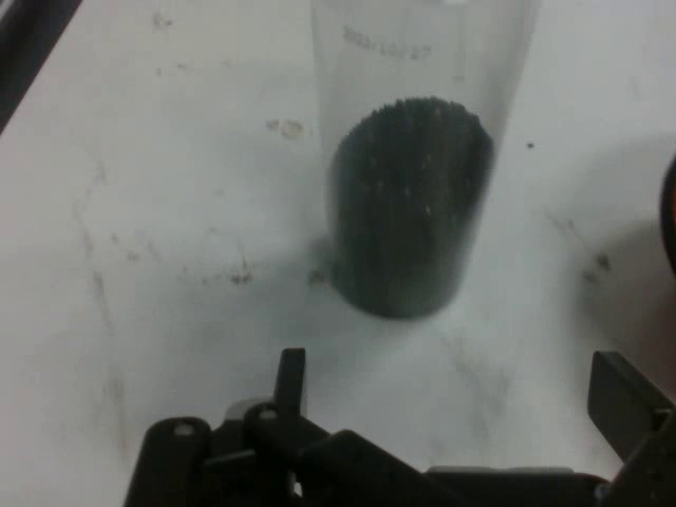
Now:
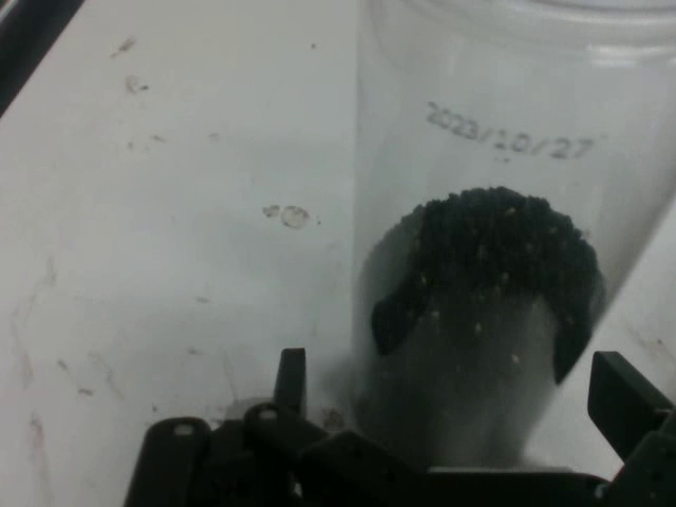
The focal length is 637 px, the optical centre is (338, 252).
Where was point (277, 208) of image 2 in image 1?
[277, 123]
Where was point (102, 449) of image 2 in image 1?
[147, 296]
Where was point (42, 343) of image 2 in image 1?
[98, 223]
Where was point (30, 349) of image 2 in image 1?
[89, 227]
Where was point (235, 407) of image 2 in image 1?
[243, 268]
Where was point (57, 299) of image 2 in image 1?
[107, 192]
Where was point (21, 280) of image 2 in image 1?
[79, 178]
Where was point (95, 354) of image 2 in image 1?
[138, 231]
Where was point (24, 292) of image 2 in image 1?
[82, 186]
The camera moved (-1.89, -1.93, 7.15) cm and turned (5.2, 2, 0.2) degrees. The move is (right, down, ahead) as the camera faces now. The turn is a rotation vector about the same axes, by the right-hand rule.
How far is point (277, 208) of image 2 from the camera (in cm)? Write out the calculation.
Match in image 1: (277, 123)
Lens distortion: small
Corrected for the turn = (277, 123) rotated by (-5.2, -2, -0.2) degrees = (255, 182)
Disparity in y = 182 − 208 = -26 px
Pixels from centre = 182 − 252 = -70 px
Depth = (focal length × move down − pixels from centre × move ahead) ÷ disparity = (637 × (-1.93) − (-70) × 7.15) ÷ (-26) = (-1229.41 − (-500.5)) ÷ (-26) = -728.91 ÷ (-26) = 28.0 cm
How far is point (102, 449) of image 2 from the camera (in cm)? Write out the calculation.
Match in image 1: (147, 296)
Lens distortion: small
Corrected for the turn = (147, 296) rotated by (-5.2, -2, -0.2) degrees = (121, 356)
Disparity in y = 356 − 449 = -93 px
Pixels from centre = 356 − 252 = 104 px
Depth = (focal length × move down − pixels from centre × move ahead) ÷ disparity = (637 × (-1.93) − 104 × 7.15) ÷ (-93) = (-1229.41 − 743.6) ÷ (-93) = -1973.01 ÷ (-93) = 21.2 cm
